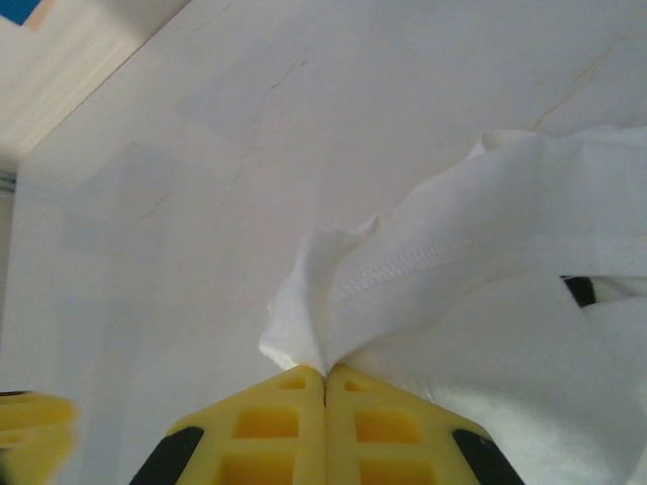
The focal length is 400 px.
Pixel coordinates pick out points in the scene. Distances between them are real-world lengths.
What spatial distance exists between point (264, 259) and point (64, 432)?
0.203 meters

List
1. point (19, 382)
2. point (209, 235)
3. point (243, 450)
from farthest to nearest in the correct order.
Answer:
point (19, 382) → point (209, 235) → point (243, 450)

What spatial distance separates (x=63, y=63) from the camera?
61.2cm

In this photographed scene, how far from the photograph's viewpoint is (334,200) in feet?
1.149

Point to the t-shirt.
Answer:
[475, 293]

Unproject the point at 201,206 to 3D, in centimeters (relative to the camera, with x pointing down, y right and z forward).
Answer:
(-4.1, -13.6, 45.0)

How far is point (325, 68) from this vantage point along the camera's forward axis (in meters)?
0.387

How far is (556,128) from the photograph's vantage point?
0.261 meters

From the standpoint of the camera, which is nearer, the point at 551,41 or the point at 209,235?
the point at 551,41

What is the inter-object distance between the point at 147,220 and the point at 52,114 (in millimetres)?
381

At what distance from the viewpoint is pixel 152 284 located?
0.474 metres

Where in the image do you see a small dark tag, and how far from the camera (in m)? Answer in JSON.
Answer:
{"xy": [578, 290], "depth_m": 0.216}

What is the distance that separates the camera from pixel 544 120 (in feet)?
0.874

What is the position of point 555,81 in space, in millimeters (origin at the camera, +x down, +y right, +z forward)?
(-110, 159, 267)

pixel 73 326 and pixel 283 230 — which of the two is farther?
pixel 73 326

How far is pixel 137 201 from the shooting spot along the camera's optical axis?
1.728ft

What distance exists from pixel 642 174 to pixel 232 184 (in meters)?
0.347

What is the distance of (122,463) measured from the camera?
44.1cm

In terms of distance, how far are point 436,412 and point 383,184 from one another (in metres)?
0.270
